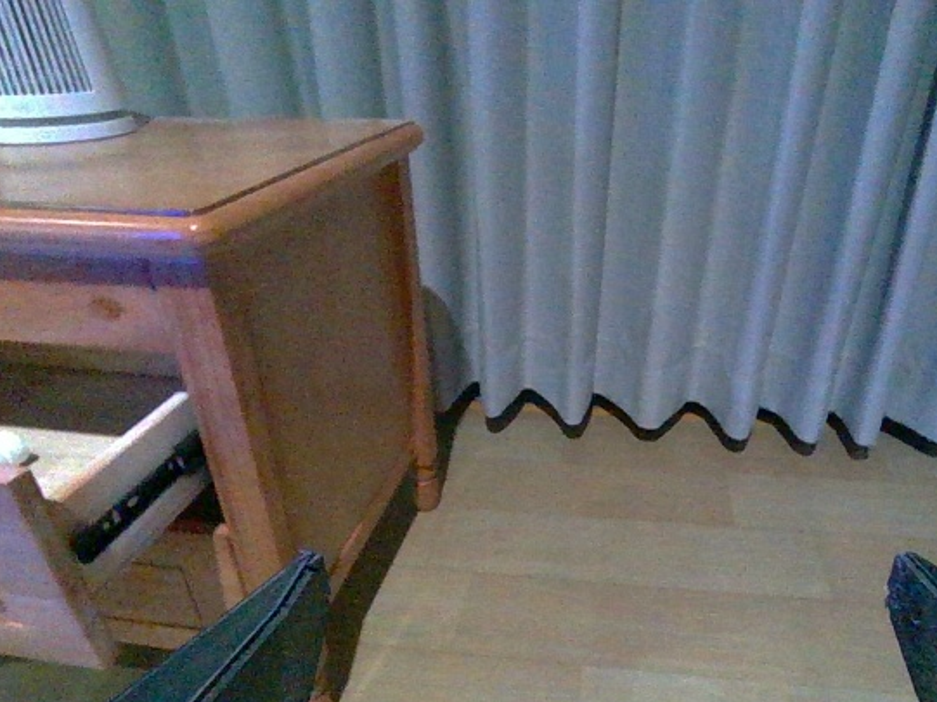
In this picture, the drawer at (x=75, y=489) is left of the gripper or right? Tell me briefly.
The answer is left.
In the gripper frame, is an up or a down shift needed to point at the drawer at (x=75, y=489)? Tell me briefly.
Move the gripper down.
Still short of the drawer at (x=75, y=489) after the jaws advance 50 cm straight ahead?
no
